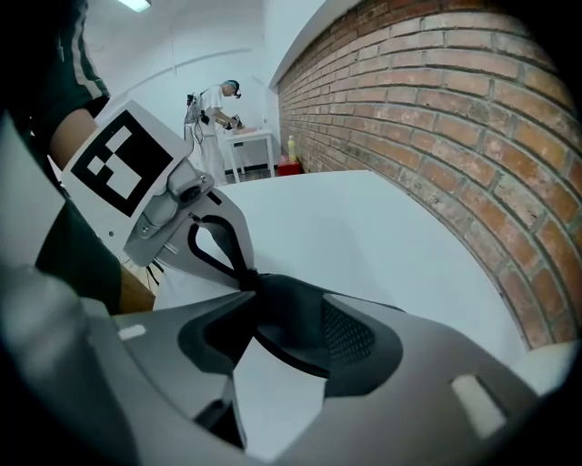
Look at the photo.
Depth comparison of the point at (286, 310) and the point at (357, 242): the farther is the point at (357, 242).
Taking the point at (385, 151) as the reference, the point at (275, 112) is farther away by 144.9 cm.
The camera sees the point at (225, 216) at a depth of 13.7 cm.
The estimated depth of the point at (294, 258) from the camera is 20.5 cm.
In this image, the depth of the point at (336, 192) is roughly 34.1 cm.
